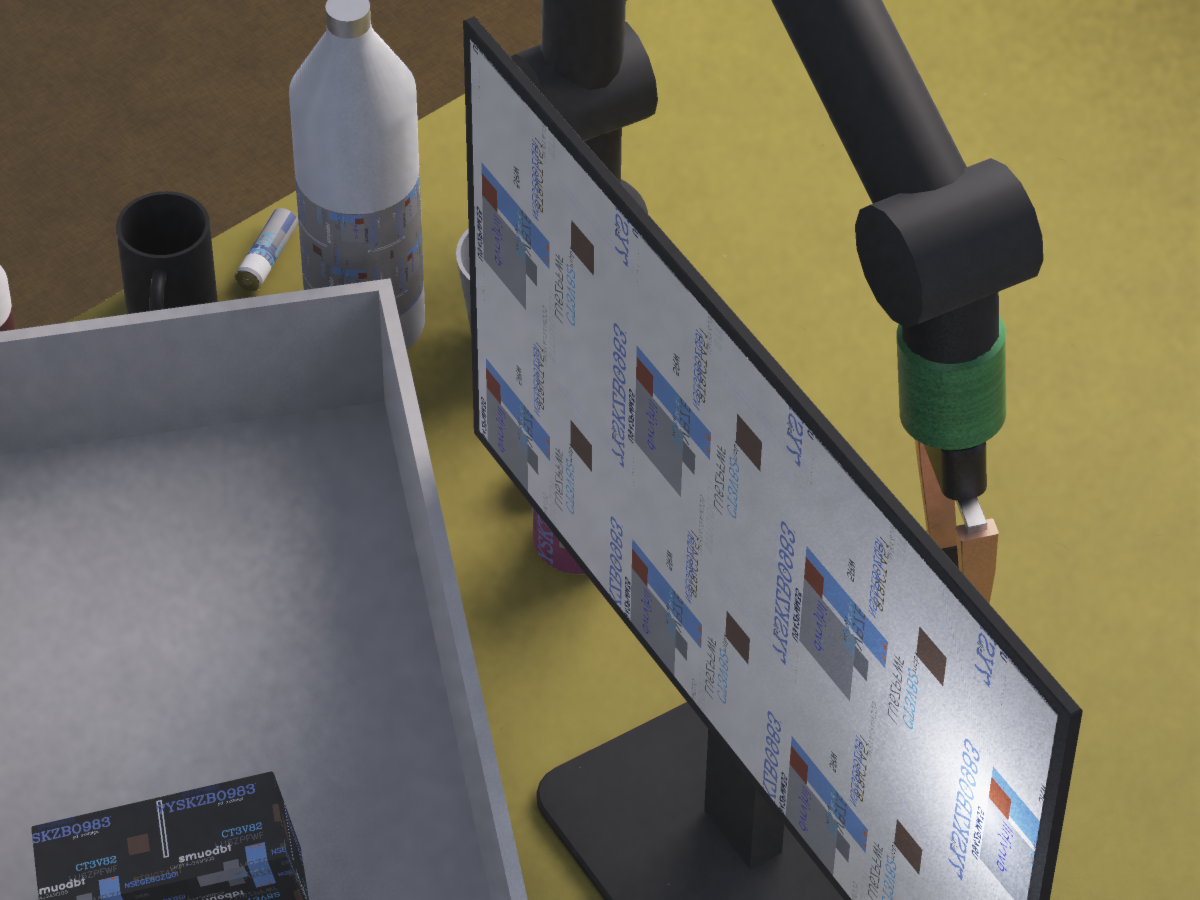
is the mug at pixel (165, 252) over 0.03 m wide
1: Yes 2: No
1
